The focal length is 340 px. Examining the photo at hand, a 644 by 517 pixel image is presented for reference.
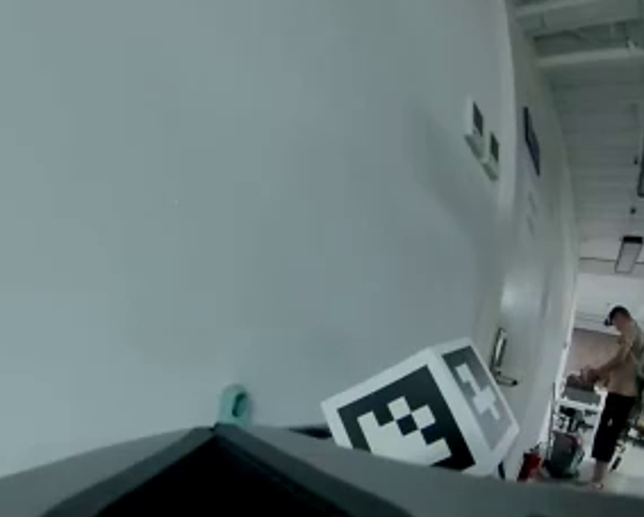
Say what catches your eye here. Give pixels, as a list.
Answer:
- person (615, 388)

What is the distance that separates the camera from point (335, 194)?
356 mm

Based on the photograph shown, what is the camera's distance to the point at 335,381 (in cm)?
37.6

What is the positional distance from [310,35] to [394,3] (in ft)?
0.790

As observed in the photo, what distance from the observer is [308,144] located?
0.323 meters

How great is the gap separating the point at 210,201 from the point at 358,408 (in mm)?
172

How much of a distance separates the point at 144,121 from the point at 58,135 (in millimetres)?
60

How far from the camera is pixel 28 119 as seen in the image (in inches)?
5.52

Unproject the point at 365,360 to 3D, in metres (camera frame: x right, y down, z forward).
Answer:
(0.055, 0.122, 0.417)

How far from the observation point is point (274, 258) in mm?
295

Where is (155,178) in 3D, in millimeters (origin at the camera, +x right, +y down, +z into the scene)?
(-110, -55, 209)

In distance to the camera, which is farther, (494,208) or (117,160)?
(494,208)

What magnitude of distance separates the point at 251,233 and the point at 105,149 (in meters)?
0.131

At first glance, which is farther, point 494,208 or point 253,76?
point 494,208

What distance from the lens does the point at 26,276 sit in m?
0.145

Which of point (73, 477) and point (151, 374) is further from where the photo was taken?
point (151, 374)

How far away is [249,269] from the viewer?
10.83 inches

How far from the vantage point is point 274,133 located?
28.9 centimetres
